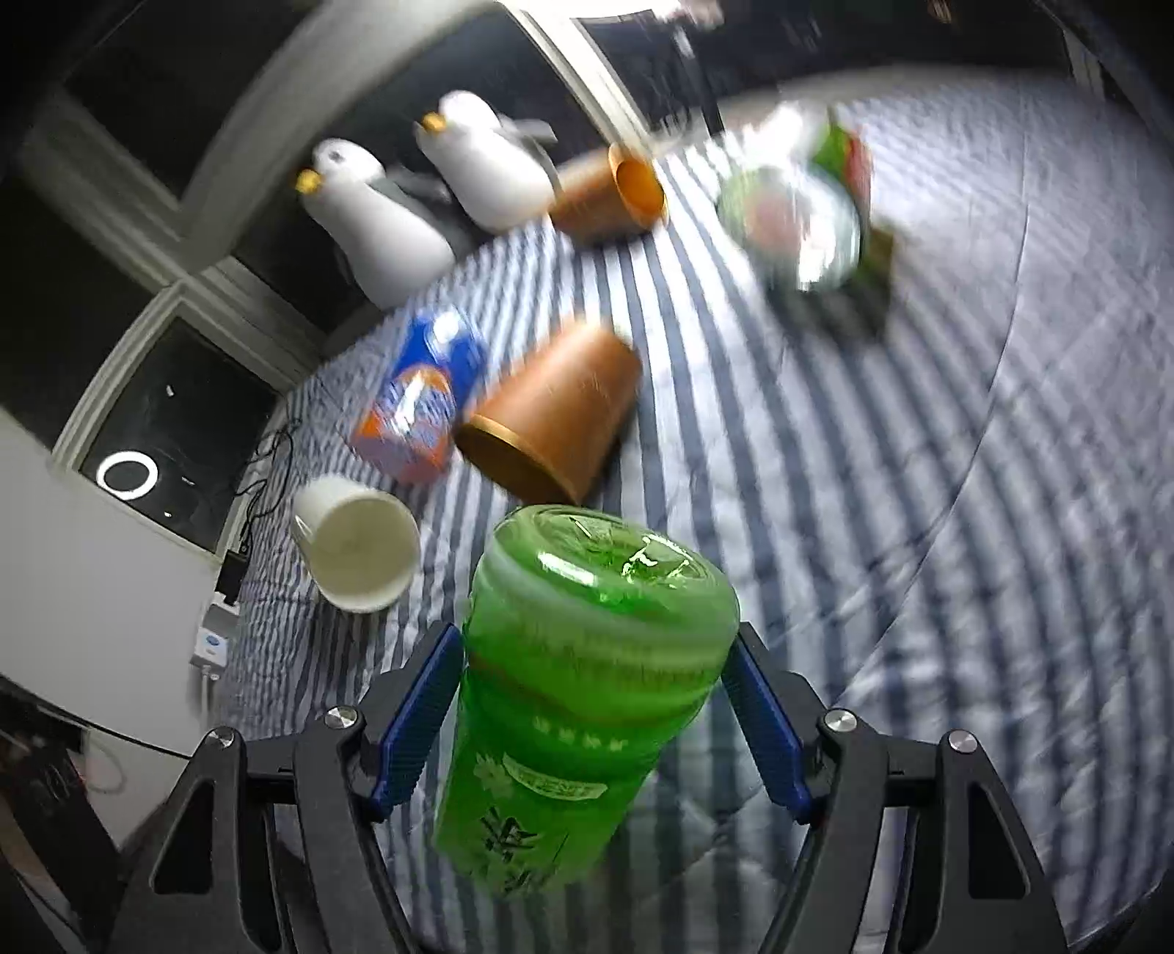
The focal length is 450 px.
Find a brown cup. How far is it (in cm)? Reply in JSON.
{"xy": [544, 432], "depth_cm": 18.3}
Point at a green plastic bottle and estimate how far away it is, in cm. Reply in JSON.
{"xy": [601, 630], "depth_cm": 8.4}
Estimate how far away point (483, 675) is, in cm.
9.3
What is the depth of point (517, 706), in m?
0.088
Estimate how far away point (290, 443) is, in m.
0.574
